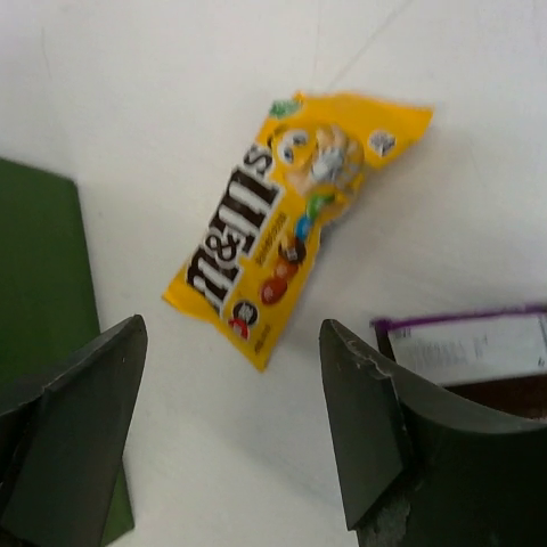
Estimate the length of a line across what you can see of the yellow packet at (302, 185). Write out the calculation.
Actual span ≈ 12.1 cm
Opposite edges: (210, 323), (364, 95)
Span in the image = √((364 - 210)² + (323 - 95)²) = 275 px
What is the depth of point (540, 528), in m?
0.043
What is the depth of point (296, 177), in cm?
17.0
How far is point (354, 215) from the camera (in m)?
0.198
